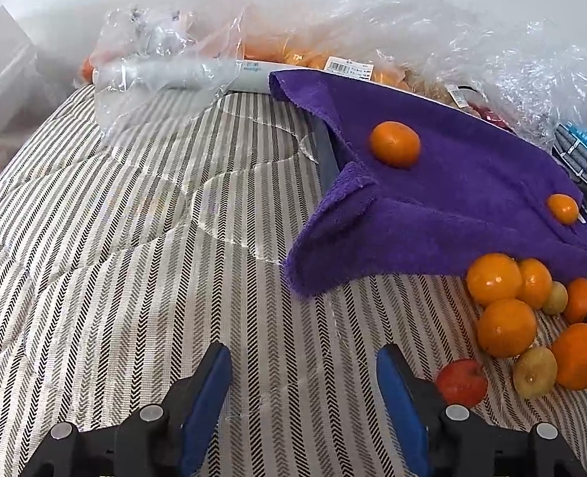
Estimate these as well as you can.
(1) How far off is the spot at pixel (203, 442) from whoever took this picture, in cm? Tell me briefly.
Solution: I'd estimate 7.3cm.
(2) Between the spot at pixel (336, 439) and the spot at pixel (302, 134), what's closest to the camera? Tell me briefly.
Solution: The spot at pixel (336, 439) is nearer the lens.
(3) what depth is the spot at pixel (231, 376) at
I need it in cm. Tell me briefly.
Solution: The depth is 11.7cm.
(4) Please compare the spot at pixel (536, 306) and the spot at pixel (478, 443) and say which is nearer to the camera. Tell me briefly.
Solution: The spot at pixel (478, 443) is closest.
(5) What's the camera's distance to the spot at pixel (187, 46), in cm? Tell me briefly.
Solution: Close to 23.8cm.
